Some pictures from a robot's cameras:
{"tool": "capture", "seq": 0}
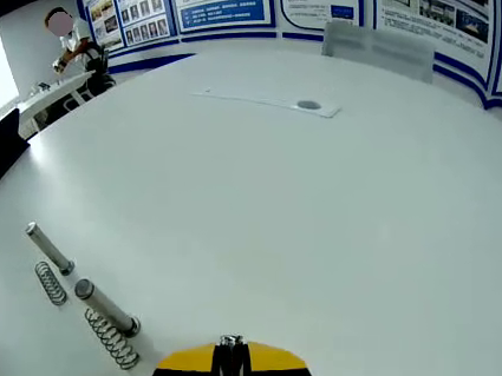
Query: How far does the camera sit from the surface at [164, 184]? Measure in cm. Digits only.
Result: 25.1
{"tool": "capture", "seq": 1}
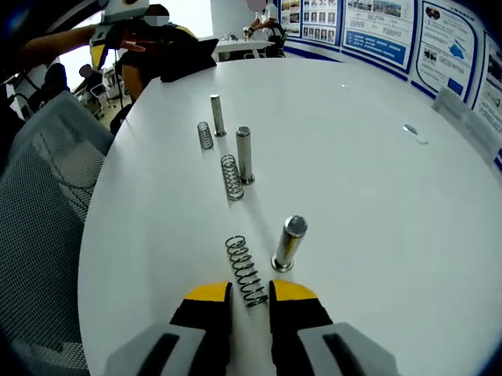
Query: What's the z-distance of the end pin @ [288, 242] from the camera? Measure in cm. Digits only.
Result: 9.0
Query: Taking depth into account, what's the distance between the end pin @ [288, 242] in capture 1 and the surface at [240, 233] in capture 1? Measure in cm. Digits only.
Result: 6.4
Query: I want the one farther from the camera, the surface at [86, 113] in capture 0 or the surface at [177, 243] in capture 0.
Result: surface at [86, 113] in capture 0
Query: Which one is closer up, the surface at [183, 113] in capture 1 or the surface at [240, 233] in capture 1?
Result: surface at [240, 233] in capture 1
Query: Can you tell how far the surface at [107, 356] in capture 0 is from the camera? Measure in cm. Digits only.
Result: 11.6
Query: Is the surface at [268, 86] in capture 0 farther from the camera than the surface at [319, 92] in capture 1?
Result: Yes
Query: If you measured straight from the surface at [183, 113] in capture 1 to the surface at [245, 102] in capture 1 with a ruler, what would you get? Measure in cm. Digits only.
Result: 11.7
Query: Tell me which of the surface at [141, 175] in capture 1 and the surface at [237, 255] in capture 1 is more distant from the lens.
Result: surface at [141, 175] in capture 1
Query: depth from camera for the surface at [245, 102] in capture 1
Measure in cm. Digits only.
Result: 32.1
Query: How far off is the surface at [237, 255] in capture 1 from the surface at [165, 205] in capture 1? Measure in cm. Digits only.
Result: 8.8
